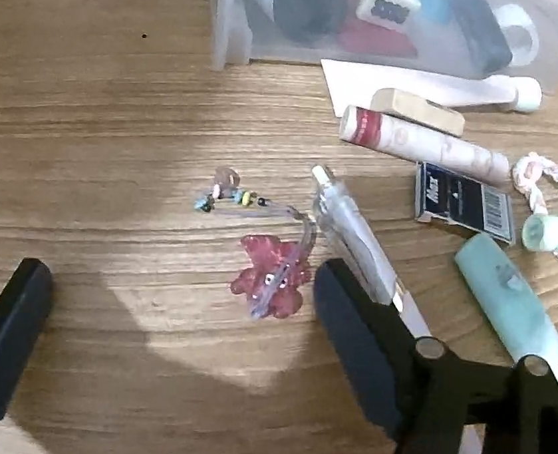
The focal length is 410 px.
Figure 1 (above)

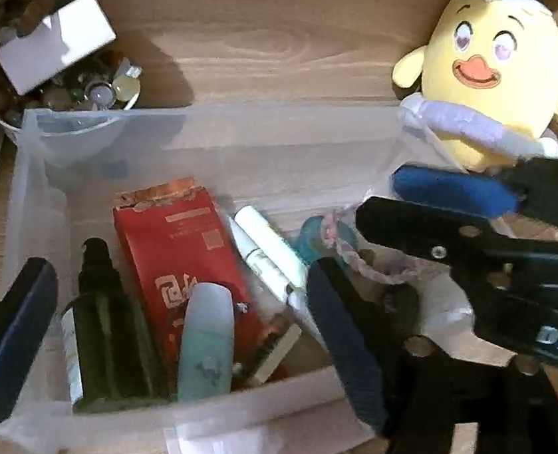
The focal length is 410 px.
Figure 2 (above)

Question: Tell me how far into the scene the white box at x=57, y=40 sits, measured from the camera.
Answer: Close to 19.6 cm.

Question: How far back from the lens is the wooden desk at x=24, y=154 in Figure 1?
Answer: It's 13.4 cm away.

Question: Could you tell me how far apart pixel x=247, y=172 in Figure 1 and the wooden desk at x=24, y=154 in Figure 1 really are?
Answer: My estimate is 8.8 cm.

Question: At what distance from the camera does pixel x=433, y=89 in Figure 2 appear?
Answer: Roughly 36.1 cm from the viewpoint.

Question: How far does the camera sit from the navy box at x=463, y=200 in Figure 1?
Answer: The camera is 15.9 cm from the navy box at x=463, y=200 in Figure 1.

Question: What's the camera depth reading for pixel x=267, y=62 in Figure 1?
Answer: Looks like 18.9 cm.

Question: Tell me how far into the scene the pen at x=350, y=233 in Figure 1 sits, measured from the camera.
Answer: Depth: 14.0 cm.

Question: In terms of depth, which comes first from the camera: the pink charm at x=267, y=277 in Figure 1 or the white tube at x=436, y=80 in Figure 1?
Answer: That's the pink charm.

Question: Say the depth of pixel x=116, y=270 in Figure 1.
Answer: Close to 12.2 cm.

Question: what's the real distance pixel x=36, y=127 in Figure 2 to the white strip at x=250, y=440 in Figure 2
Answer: Just about 18.9 cm.

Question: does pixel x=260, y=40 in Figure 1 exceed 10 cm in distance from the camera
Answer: yes

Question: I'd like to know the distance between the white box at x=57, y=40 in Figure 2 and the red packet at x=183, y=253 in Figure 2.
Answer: About 14.7 cm apart.

